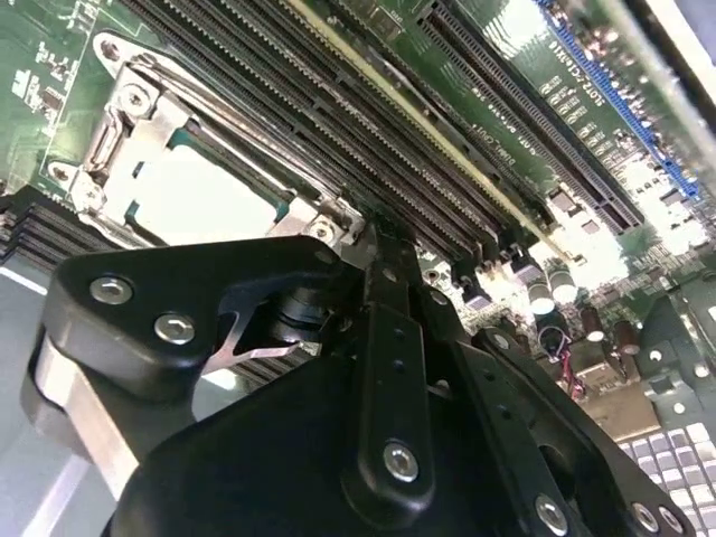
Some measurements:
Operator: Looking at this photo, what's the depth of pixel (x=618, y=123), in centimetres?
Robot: ~12.2 centimeters
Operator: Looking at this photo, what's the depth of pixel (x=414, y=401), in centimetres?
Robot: ~7.5 centimeters
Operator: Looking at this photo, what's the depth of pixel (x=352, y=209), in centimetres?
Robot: ~15.0 centimeters
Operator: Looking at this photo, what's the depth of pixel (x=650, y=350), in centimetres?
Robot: ~16.6 centimeters
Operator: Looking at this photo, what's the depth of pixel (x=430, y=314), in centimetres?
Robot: ~11.5 centimeters
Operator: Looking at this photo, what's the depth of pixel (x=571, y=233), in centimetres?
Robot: ~14.7 centimeters
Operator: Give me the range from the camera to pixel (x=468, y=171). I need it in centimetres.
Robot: ~13.6 centimeters
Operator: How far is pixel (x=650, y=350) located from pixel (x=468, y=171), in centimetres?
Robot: ~10.3 centimeters
